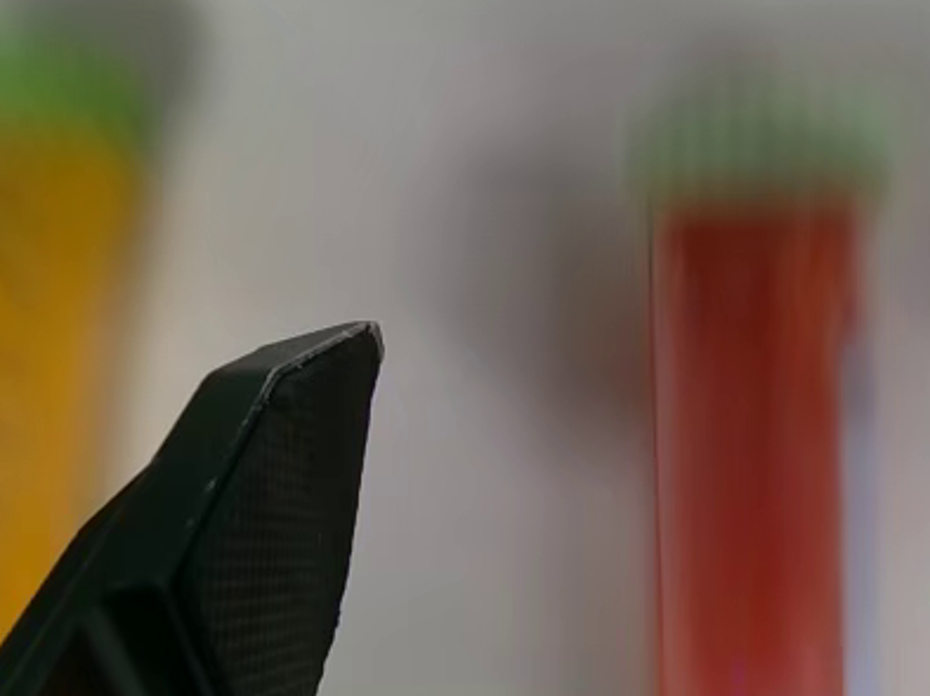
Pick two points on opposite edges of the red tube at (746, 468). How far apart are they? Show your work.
Actual span: about 2.4 cm
Opposite edges: (655, 468), (839, 468)
Span in the image = 839 - 655 = 184 px
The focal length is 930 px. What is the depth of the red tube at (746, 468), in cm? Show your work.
Distance = focal length * actual span / span in the image = 930 * 2.4 / 184 = 12.1 cm
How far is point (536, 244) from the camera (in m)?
0.13
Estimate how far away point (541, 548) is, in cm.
13.0
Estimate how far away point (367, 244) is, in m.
0.13
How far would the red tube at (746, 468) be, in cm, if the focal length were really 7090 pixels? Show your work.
Distance = focal length * actual span / span in the image = 7090 * 2.4 / 184 = 92.5 cm
